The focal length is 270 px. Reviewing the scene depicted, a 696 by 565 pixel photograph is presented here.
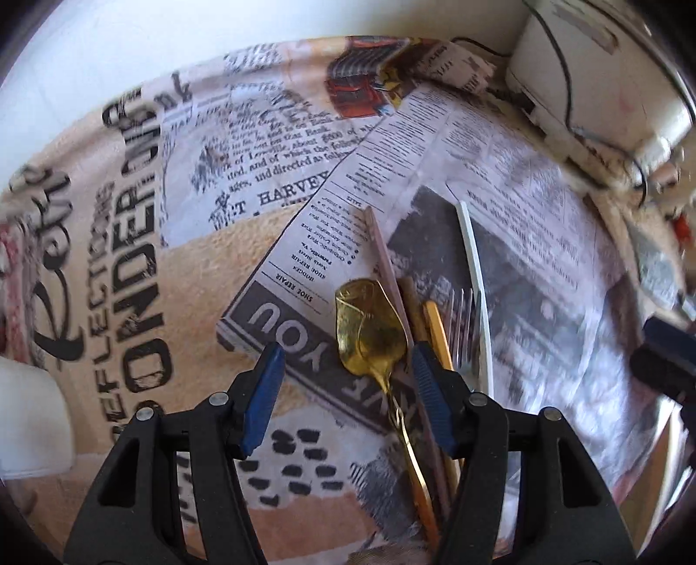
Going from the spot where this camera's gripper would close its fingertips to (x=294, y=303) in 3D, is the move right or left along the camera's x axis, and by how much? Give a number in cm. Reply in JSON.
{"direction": "left", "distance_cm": 2.7}

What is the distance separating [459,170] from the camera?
178 millimetres

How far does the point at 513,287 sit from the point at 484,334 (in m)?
0.041

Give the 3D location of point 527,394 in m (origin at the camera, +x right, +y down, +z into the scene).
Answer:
(0.108, 0.070, 0.125)

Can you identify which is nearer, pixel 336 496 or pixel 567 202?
pixel 336 496

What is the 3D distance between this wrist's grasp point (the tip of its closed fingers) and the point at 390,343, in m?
0.023

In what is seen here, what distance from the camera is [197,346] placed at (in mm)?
121

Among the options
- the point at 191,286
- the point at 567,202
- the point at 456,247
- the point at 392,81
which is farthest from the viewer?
the point at 392,81

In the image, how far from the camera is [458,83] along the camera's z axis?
0.687 ft

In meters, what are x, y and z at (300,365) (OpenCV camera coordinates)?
(-0.023, 0.042, 0.124)

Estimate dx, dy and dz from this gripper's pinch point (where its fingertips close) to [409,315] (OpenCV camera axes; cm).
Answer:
(3.2, -1.6, 0.3)

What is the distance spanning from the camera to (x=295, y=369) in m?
0.123

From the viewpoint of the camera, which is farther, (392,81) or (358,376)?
(392,81)

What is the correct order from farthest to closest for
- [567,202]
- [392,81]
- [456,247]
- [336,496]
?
[392,81]
[567,202]
[456,247]
[336,496]

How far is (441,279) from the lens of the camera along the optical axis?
144 millimetres

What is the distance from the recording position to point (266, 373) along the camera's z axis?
3.57 inches

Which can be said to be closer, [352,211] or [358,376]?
[358,376]

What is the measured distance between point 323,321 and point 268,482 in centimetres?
9.0

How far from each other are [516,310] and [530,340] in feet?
0.073

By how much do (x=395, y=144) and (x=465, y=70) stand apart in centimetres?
14.6

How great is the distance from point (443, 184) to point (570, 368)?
6.40 inches

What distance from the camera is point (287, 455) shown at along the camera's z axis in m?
0.107

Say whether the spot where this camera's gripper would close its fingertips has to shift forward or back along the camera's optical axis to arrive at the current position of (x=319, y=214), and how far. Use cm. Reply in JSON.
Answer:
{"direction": "forward", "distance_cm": 2.3}

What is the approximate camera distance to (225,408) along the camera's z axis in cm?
7.0

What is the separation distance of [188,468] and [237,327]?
0.087m

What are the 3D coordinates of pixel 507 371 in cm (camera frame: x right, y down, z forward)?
(9.3, 5.4, 12.9)

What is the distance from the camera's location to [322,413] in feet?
0.382
